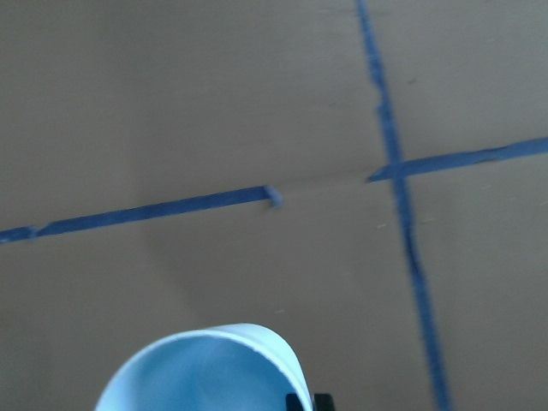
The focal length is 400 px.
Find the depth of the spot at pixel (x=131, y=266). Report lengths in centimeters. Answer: 28.5 centimeters.
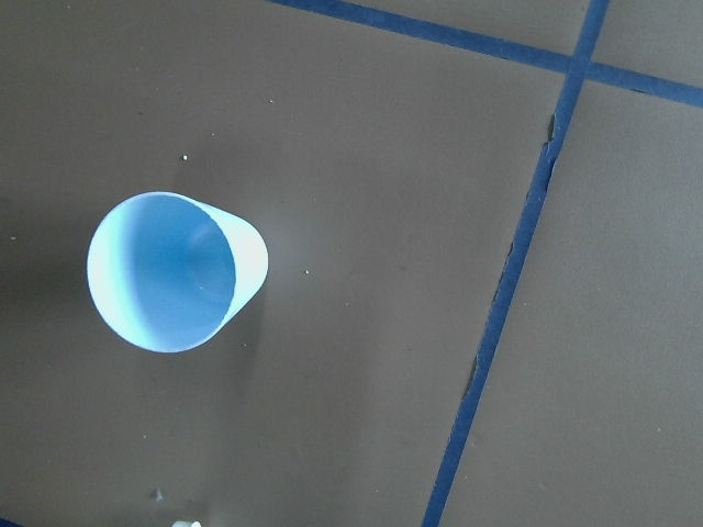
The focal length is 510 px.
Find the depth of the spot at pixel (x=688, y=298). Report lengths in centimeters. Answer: 28.4 centimeters.
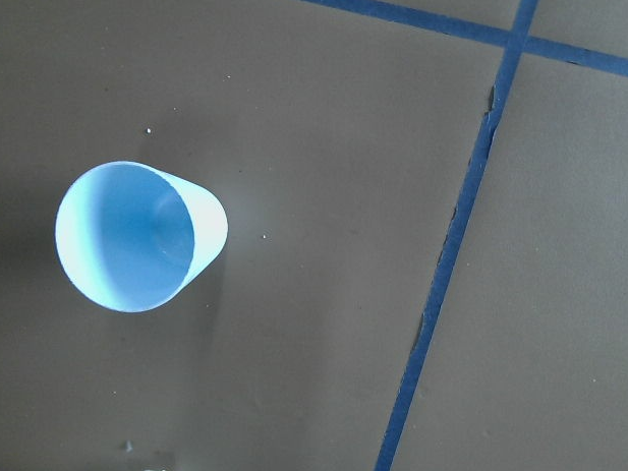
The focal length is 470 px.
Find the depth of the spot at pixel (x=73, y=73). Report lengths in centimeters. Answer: 31.4 centimeters.
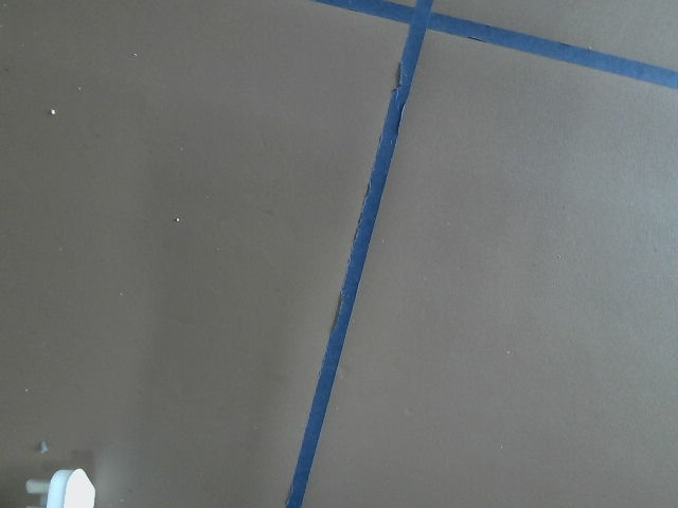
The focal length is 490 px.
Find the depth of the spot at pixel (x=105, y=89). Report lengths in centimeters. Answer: 30.6 centimeters.
